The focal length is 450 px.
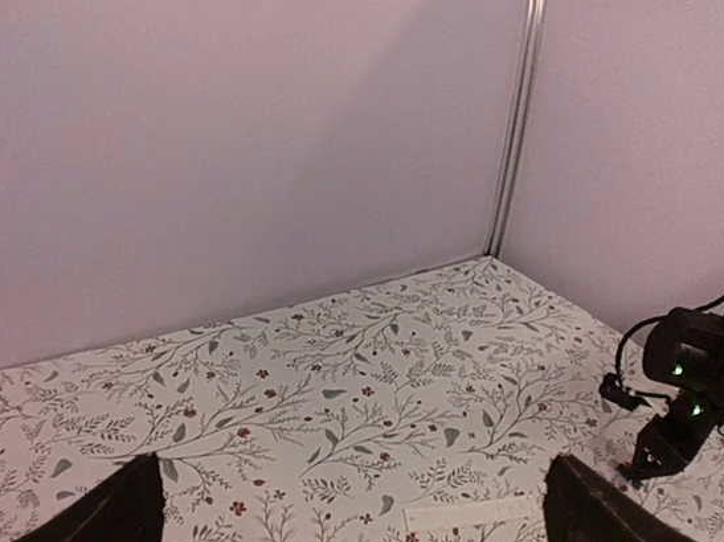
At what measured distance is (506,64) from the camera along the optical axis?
822 millimetres

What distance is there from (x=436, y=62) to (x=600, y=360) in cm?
57.9

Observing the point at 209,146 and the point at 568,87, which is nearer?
the point at 209,146

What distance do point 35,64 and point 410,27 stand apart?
0.557m

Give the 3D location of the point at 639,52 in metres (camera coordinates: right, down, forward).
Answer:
(0.506, -0.391, 0.646)

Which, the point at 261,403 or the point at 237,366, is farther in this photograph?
the point at 237,366

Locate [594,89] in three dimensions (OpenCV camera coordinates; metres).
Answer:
(0.452, -0.347, 0.745)

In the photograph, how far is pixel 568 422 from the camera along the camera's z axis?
54.6 cm

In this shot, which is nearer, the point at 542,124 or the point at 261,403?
the point at 261,403

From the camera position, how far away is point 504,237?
1019 mm

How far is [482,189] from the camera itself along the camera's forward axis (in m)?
0.941

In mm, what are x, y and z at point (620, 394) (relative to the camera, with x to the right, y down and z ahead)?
(290, 140, 440)

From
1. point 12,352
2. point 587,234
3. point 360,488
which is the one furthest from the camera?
point 587,234

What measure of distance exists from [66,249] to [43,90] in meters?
0.208

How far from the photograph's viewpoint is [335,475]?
455 millimetres

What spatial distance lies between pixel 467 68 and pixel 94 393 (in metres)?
0.811

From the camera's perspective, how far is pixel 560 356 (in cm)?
68.0

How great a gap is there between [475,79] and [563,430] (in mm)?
632

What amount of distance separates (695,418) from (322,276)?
23.84 inches

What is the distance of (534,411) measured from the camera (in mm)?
562

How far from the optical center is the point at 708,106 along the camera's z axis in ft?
1.876

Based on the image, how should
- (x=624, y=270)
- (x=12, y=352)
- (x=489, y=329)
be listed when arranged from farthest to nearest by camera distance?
(x=624, y=270)
(x=489, y=329)
(x=12, y=352)

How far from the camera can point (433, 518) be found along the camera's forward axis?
41.3 cm
